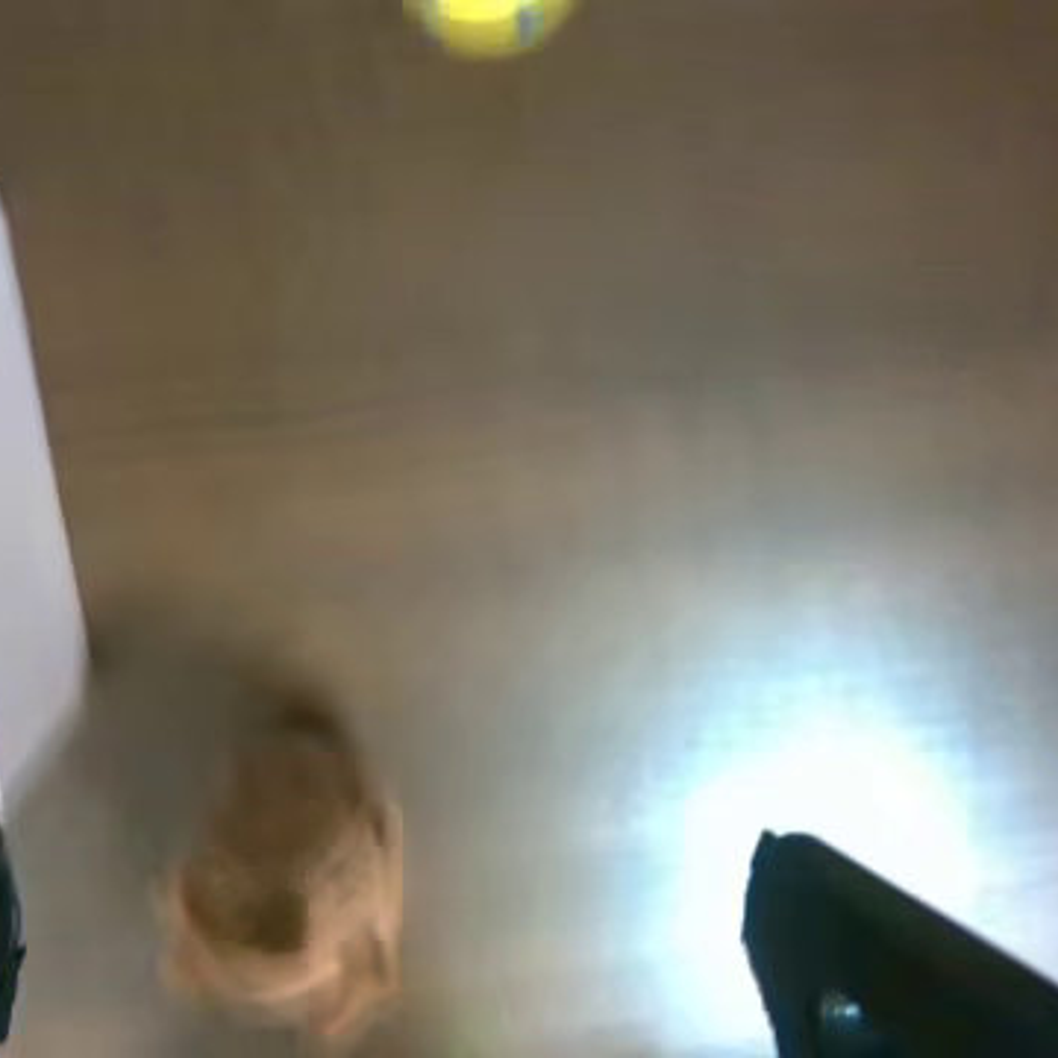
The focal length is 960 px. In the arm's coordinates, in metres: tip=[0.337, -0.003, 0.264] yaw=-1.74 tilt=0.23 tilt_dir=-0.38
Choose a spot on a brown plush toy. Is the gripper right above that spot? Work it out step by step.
Brown plush toy: at (280, 894)
Where the gripper would land: (363, 469)
Gap right in the image ≈ -0.027 m
Gap up in the image ≈ -0.124 m
Image right, in the arm's axes = (cos(yaw), sin(yaw)) = (cos(-1.74), sin(-1.74)) = (-0.168, -0.986)
Image up, in the arm's axes = (-sin(yaw), cos(yaw)) = (0.986, -0.168)
Move = gap right * image right + gap up * image up = -0.027 * (-0.168, -0.986) + (-0.124) * (0.986, -0.168) = (-0.118, 0.047) m
Target = tip + move = (0.337, -0.003) + (-0.118, 0.047) = (0.219, 0.044) m
Length of the move = sqrt((-0.118)^2 + 0.047^2) = 0.127 m
Lined up (within 0.02 m)? 0.127 >= 0.02, so no
